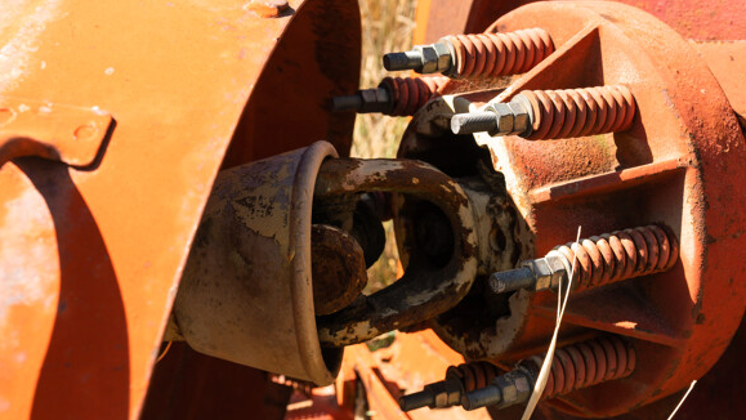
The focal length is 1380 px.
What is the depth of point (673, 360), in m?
0.863
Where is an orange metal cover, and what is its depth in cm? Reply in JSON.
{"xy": [39, 257], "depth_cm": 69.0}
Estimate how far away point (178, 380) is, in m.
1.135
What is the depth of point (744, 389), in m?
0.971
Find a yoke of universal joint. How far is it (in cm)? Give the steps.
Position in the image: (315, 260)
Edge pixels: (175, 305), (470, 210)
Apparent size = sqrt((470 - 175)**2 + (305 - 210)**2) = 310 px
Real size ~ 18.1 cm
Depth = focal length * real size / apparent size = 1380 * 18.1 / 310 = 80.6 cm
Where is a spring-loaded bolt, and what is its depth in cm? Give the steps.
Position in the image: (594, 260)
Edge pixels: (488, 285), (675, 244)
Apparent size = sqrt((675 - 488)**2 + (285 - 244)**2) = 191 px
Real size ~ 11.3 cm
Depth = focal length * real size / apparent size = 1380 * 11.3 / 191 = 81.6 cm
